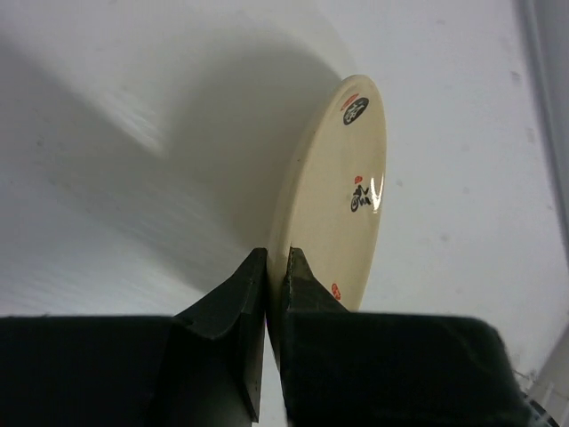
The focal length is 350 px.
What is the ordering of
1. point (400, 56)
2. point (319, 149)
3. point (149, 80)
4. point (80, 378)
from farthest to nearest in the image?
point (400, 56) > point (319, 149) > point (149, 80) > point (80, 378)

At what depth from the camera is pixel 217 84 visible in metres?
0.149

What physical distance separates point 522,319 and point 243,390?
55.6 centimetres

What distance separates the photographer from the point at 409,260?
277 mm

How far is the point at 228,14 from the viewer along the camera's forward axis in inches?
5.63

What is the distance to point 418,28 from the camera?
20.7 centimetres

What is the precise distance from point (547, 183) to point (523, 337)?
0.876 feet

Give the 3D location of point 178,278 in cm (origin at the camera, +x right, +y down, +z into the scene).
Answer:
(-5.3, 2.9, 16.7)

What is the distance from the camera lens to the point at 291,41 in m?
0.162

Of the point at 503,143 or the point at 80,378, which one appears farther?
the point at 503,143

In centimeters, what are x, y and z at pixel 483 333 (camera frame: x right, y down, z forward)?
(1.8, 1.0, 3.1)

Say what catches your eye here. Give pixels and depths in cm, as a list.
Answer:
- cream plate [341,196]: 18.1 cm

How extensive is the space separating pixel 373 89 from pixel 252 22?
0.221ft

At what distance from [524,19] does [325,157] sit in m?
0.241

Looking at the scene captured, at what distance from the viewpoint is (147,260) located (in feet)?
0.510

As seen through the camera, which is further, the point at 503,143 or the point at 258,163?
the point at 503,143

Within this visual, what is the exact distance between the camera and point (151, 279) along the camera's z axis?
0.160 metres

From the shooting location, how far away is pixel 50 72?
116mm
